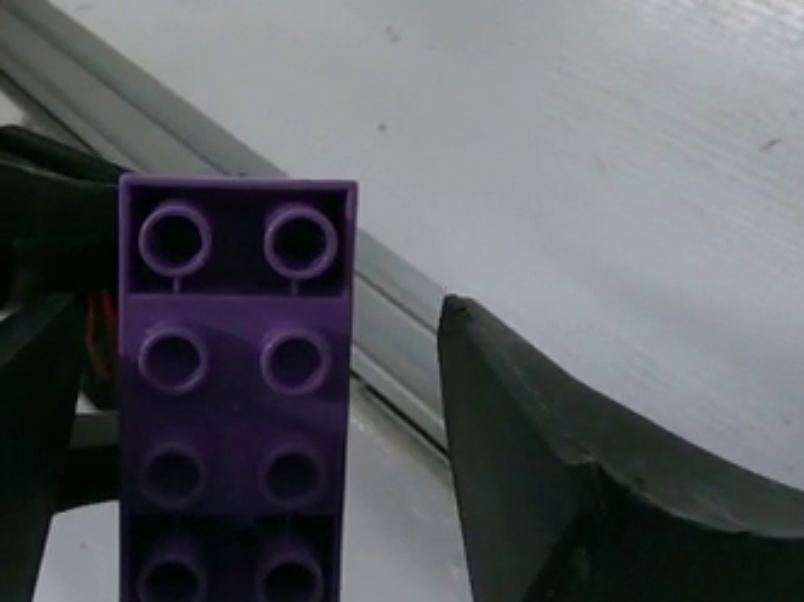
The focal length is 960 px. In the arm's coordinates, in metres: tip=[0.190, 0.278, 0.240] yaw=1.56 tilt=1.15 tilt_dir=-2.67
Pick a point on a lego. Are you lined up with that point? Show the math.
Lego: pixel (236, 268)
Going straight down, the gripper lands at: (256, 317)
Offset right in the picture ≈ 0.012 m, after correcting for the viewing angle (in raw pixels, the point is left of the landing spot)
Offset up in the picture ≈ 0.007 m
Picture right, in the arm's axes = (cos(yaw), sin(yaw)) = (cos(1.56), sin(1.56)) = (0.011, 1.000)
Picture up, in the arm's axes = (-sin(yaw), cos(yaw)) = (-1.000, 0.011)
Move = offset right · picture right + offset up · picture up = 0.012 · (0.011, 1.000) + 0.007 · (-1.000, 0.011) = (-0.007, 0.012) m
Goal = tip + move = (0.190, 0.278) + (-0.007, 0.012) = (0.183, 0.290) m
Length of the move = √((-0.007)² + 0.012²) = 0.014 m
Lined up (within 0.02 m)? 0.014 < 0.02, so yes
